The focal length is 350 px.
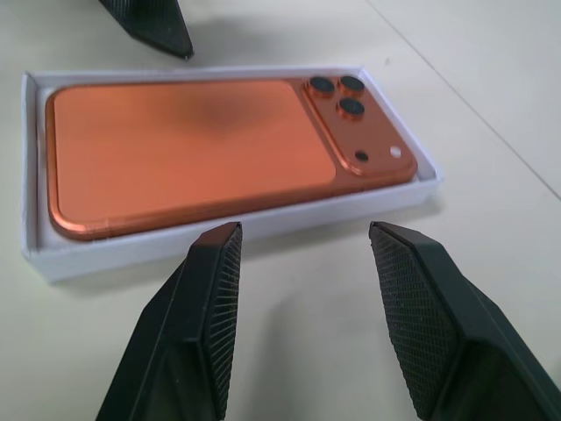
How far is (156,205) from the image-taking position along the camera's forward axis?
0.428 ft

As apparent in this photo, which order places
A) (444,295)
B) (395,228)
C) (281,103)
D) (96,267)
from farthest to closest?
(281,103)
(96,267)
(395,228)
(444,295)

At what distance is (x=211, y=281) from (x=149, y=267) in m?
0.076

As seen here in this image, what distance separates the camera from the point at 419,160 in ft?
0.651

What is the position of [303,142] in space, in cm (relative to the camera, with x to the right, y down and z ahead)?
(1.4, -3.4, 17.4)

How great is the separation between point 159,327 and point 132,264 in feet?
0.263

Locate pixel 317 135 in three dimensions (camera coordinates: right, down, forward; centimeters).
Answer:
(2.2, -3.9, 18.0)

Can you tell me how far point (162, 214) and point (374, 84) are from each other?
16.9cm

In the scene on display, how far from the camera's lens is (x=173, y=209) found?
0.132 m

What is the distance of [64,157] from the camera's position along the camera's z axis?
0.444ft

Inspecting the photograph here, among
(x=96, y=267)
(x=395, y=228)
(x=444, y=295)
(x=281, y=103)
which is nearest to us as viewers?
(x=444, y=295)

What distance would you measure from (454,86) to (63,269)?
0.295 metres

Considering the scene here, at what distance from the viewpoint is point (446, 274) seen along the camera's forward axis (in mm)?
67

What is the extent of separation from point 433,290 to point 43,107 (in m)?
0.183

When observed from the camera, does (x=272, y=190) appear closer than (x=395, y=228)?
No

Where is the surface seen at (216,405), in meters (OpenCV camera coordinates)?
(-0.012, 0.038, 0.066)

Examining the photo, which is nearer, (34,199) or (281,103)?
(34,199)

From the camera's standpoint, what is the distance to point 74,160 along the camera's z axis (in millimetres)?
135

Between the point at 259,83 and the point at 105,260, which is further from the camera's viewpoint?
the point at 259,83

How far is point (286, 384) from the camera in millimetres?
114

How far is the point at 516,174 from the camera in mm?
226

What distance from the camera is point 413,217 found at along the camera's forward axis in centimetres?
18.6

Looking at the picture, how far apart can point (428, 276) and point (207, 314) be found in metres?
0.043
